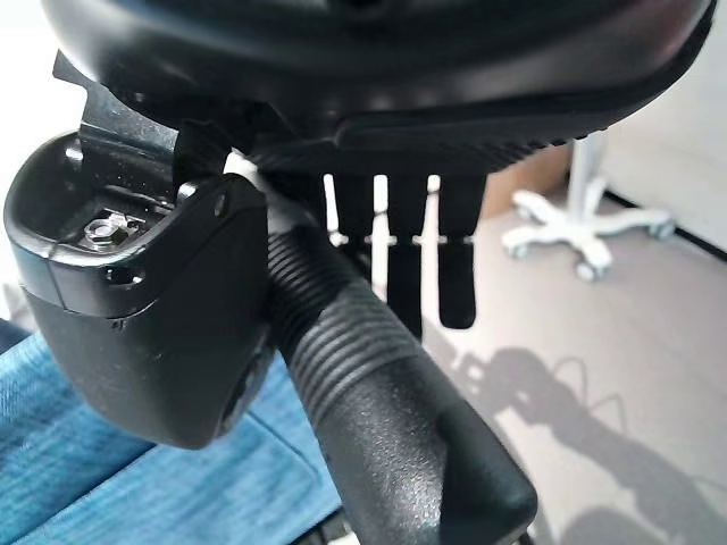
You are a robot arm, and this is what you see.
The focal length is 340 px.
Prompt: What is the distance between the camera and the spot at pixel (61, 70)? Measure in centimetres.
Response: 6.2 centimetres

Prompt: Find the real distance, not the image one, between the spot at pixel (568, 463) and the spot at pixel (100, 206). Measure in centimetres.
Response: 77.2 centimetres

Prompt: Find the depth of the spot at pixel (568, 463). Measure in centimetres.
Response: 61.6 centimetres

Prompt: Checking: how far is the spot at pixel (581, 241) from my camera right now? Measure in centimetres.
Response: 91.9 centimetres

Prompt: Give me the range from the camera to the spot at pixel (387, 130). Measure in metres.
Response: 0.061 metres

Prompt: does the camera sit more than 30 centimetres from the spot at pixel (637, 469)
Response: yes

